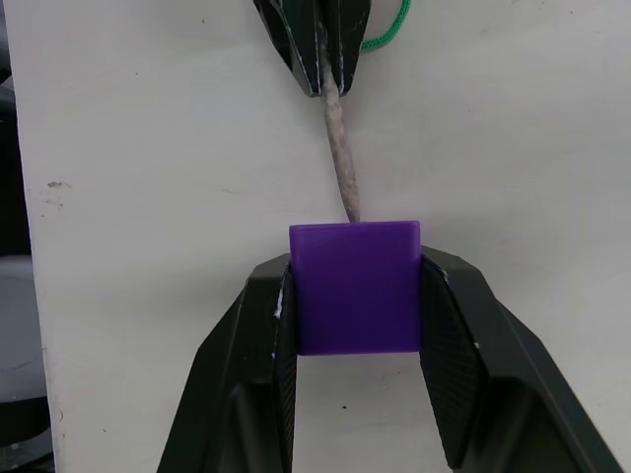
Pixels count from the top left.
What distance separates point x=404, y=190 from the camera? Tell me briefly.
That's 0.115 metres.
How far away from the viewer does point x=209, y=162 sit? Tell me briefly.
Estimated at 0.119 metres.
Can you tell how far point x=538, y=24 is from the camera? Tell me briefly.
0.124 metres, roughly.
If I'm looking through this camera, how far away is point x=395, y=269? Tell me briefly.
About 0.084 metres.
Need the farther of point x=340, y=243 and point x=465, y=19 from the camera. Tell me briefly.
Point x=465, y=19, by depth.
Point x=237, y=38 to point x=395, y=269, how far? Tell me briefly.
My estimate is 0.091 metres.
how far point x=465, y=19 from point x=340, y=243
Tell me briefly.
Just about 0.093 metres.
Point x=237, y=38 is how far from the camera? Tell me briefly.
That's 0.123 metres.
